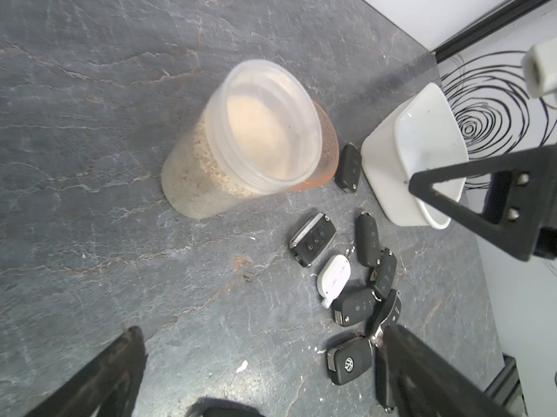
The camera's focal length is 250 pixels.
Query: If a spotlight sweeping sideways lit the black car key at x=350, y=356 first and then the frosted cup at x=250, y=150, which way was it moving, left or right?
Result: left
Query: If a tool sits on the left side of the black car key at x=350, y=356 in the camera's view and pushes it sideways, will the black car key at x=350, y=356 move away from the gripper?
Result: yes
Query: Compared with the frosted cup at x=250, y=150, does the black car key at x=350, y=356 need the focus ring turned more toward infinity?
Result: yes
